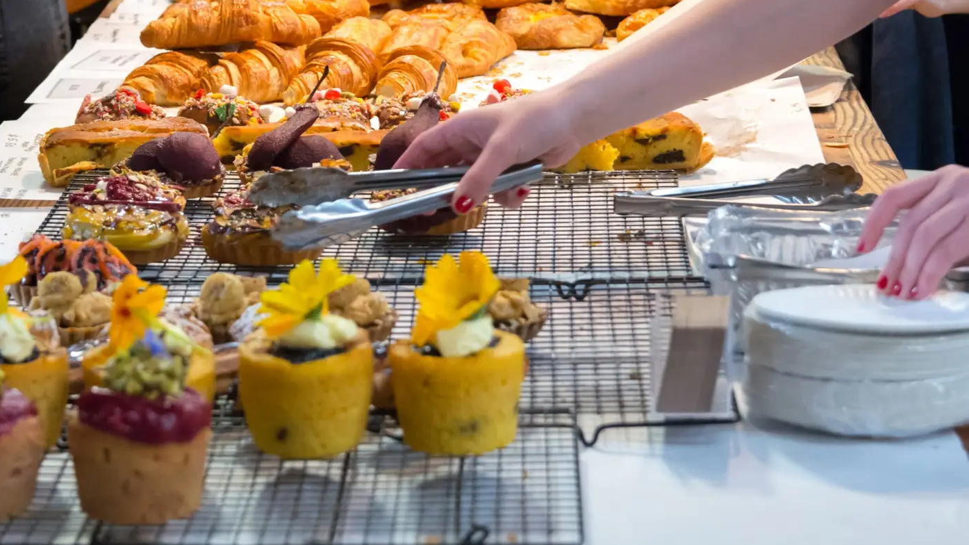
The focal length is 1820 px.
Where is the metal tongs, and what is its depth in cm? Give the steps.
Pixel: (358, 210)
Edge pixels: (256, 202), (542, 174)
Size in pixels = sqrt((542 - 256)**2 + (202 - 174)**2) = 287 px
Actual size ~ 18.0 cm
Distance = focal length * actual size / size in pixels = 1820 * 18.0 / 287 = 114.1 cm
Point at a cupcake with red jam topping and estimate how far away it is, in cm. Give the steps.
Pixel: (141, 436)
Edge pixels: (135, 523), (148, 328)
Size in pixels = sqrt((148 - 135)**2 + (523 - 328)**2) = 195 px
Actual size ~ 9.9 cm
Distance = focal length * actual size / size in pixels = 1820 * 9.9 / 195 = 92.4 cm
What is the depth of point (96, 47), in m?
1.812
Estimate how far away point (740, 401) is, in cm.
105.0
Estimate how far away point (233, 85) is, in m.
1.650
